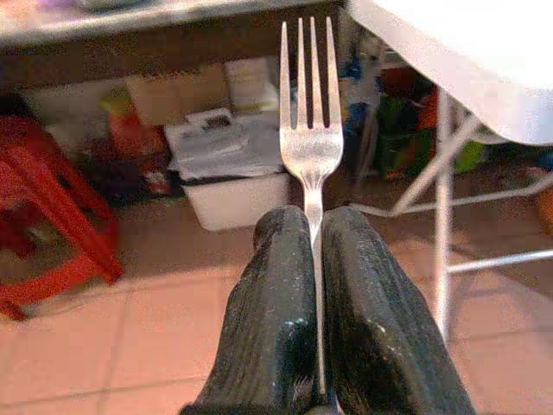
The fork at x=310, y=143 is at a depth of 12.0 cm.
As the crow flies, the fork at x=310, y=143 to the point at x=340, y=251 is 5.6 cm.
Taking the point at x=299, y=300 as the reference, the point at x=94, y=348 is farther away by 85.6 cm.
